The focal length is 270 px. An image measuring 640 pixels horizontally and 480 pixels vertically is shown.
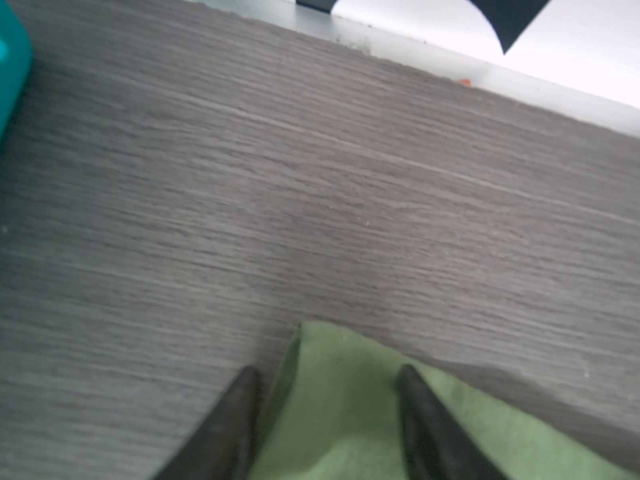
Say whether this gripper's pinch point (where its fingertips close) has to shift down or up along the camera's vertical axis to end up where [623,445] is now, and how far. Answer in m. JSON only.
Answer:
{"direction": "down", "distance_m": 0.030}

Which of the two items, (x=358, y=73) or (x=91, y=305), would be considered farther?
(x=358, y=73)

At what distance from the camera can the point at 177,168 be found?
10.7cm

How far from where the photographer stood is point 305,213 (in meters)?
0.11

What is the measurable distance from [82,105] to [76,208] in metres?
0.04

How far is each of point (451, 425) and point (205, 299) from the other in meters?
0.09

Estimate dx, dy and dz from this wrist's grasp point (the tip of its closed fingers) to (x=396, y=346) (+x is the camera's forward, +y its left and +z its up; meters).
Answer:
(0.010, -0.030, 0.009)

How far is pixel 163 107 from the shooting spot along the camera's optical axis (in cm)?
11.0

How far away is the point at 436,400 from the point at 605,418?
0.09m

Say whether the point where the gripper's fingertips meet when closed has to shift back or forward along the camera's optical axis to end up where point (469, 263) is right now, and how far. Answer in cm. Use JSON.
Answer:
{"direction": "forward", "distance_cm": 1.9}

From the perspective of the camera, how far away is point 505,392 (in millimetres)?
109

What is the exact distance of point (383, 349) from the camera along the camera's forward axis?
0.10 m

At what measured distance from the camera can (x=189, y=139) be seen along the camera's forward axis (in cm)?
11.0

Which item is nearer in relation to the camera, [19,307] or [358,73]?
[19,307]

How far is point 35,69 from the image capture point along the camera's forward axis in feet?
0.35

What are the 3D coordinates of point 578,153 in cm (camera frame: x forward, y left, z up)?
(13.1, -12.7, 4.0)

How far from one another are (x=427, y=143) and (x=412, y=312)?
71 mm

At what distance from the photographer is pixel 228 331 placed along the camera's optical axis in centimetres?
10.1

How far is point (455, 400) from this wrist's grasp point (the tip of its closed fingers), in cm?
4.8

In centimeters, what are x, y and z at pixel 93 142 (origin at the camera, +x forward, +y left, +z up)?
(10.5, 9.0, 3.6)

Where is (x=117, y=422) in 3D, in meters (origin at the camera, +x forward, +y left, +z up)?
(0.093, 0.069, -0.059)

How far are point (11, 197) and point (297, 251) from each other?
107 mm

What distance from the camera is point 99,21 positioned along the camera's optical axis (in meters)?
0.11

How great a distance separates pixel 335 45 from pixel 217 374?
0.14 metres
